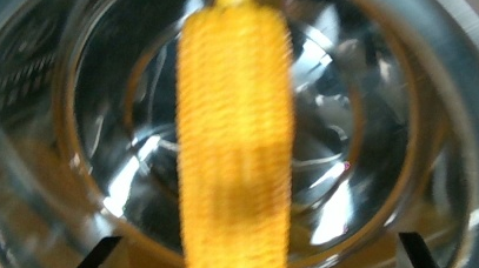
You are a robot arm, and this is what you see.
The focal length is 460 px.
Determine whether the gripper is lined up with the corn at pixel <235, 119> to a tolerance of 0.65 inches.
no
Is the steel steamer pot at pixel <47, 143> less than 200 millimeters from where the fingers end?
yes
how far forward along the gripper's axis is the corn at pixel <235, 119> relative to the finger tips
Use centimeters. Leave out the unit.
3
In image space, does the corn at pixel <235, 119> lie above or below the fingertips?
above
